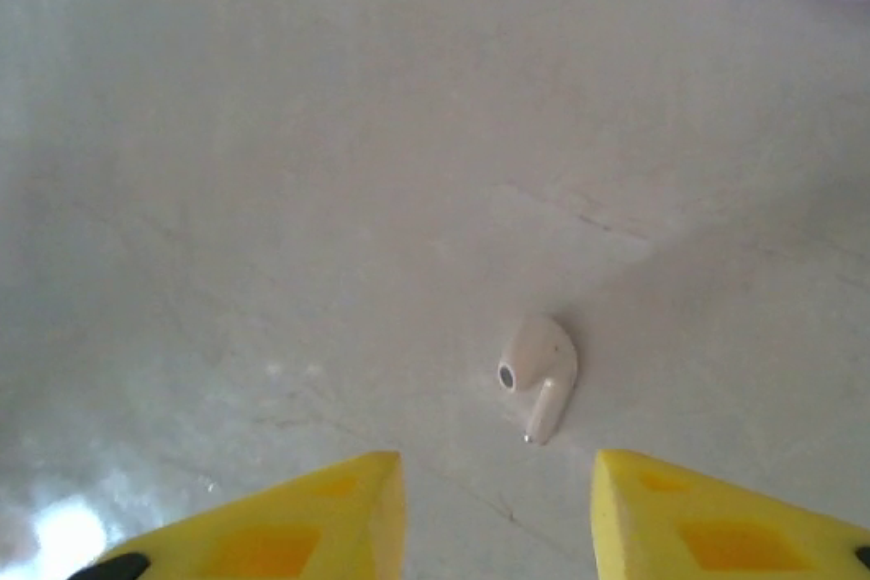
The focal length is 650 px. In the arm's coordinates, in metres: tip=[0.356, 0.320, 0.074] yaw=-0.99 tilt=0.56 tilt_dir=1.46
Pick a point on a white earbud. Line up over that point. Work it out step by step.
White earbud: at (538, 354)
Going straight down, the gripper lands at: (609, 366)
Error right in the image: about -0.018 m
Error up in the image: about 0.001 m
Image right, in the arm's axes = (cos(yaw), sin(yaw)) = (cos(-0.99), sin(-0.99)) = (0.549, -0.836)
Image up, in the arm's axes = (-sin(yaw), cos(yaw)) = (0.836, 0.549)
Move = error right * image right + error up * image up = -0.018 * (0.549, -0.836) + 0.001 * (0.836, 0.549) = (-0.009, 0.016) m
Target = tip + move = (0.356, 0.320) + (-0.009, 0.016) = (0.347, 0.336) m
Length of the move = sqrt((-0.009)^2 + 0.016^2) = 0.018 m
Lined up before the move (within 0.02 m)? 0.018 < 0.02, so yes
